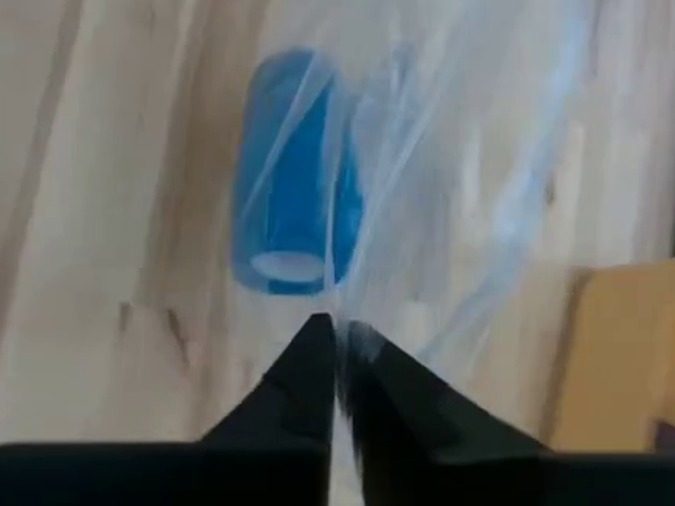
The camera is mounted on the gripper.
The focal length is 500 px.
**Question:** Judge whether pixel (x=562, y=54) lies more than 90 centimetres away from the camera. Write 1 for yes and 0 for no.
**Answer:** 0

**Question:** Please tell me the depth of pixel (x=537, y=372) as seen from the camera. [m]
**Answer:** Approx. 0.414 metres.

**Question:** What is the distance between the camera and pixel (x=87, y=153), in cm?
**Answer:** Approx. 21.7 centimetres.

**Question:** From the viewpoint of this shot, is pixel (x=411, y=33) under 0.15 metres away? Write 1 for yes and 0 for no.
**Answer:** 0

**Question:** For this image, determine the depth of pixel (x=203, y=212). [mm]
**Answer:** Approx. 251 millimetres.

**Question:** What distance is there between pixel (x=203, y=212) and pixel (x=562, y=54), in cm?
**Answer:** Approx. 34.7 centimetres.

